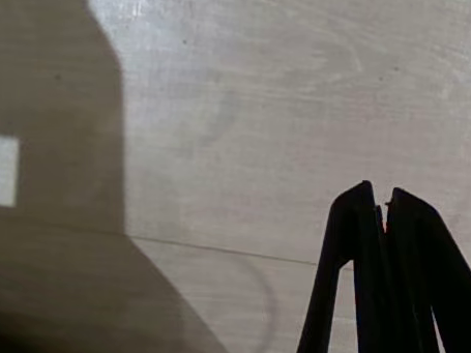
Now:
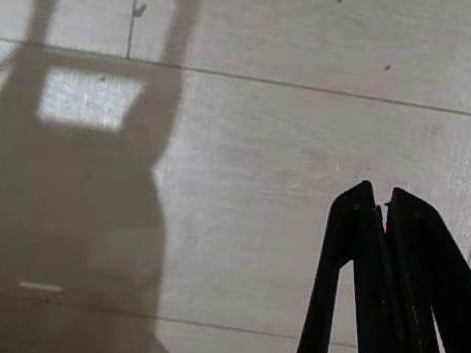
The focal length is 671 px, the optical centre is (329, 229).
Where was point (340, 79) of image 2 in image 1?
out of view
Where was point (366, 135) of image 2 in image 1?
[396, 26]
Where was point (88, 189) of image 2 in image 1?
[60, 92]
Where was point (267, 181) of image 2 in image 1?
[274, 83]
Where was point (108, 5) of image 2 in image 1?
out of view
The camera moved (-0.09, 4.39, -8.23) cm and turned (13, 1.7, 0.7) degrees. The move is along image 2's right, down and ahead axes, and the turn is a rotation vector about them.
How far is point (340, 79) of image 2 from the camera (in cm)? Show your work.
In image 1: out of view, so can't triangulate
Estimated depth ≈ 51.9 cm
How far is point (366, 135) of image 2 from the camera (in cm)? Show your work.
In image 1: (396, 26)
Lens distortion: small
Without the rotation = (396, 26) rotated by (-13, -1.7, -0.7) degrees = (372, 184)
Shift in y = 184 - 135 = 49 px
Pixels from centre = 184 - 229 = -45 px
Depth = (focal length × move down - pixels from centre × move ahead) / shift = (671 × 4.39 - (-45) × (-8.23)) / 49 = (2945.69 - 370.35) / 49 = 2575.34 / 49 = 52.6 cm
